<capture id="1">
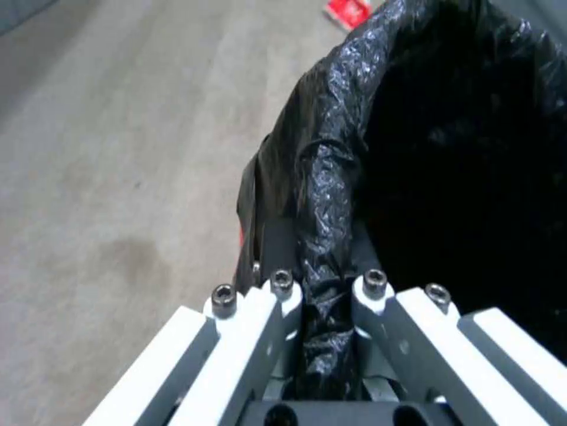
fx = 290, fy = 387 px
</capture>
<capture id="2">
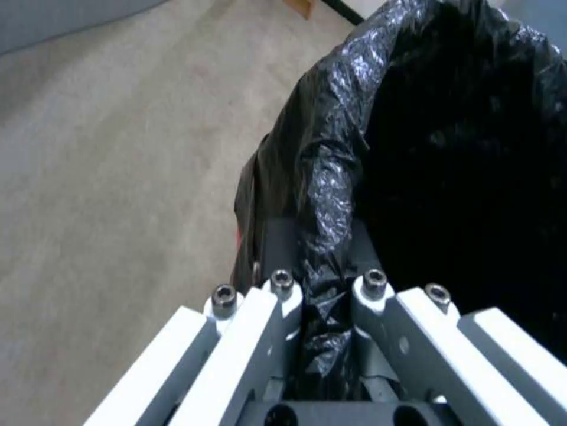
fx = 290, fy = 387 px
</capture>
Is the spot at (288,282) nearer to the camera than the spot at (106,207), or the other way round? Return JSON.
{"result": "spot at (288,282)"}

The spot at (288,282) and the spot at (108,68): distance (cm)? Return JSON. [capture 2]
{"result_cm": 68.2}

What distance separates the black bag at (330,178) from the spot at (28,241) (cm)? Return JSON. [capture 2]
{"result_cm": 46.7}

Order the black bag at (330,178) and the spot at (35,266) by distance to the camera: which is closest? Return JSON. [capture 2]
{"result": "black bag at (330,178)"}

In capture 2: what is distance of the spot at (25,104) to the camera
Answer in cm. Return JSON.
{"result_cm": 48.2}

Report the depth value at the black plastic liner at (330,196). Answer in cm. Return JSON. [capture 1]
{"result_cm": 10.2}

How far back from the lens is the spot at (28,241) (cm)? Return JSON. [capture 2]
{"result_cm": 39.0}

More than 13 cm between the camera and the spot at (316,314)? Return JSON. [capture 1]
{"result": false}

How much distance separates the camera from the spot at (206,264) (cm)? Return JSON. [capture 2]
{"result_cm": 49.0}

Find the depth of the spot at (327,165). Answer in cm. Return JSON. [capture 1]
{"result_cm": 10.5}

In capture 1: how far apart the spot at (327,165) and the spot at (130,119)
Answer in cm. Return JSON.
{"result_cm": 56.6}

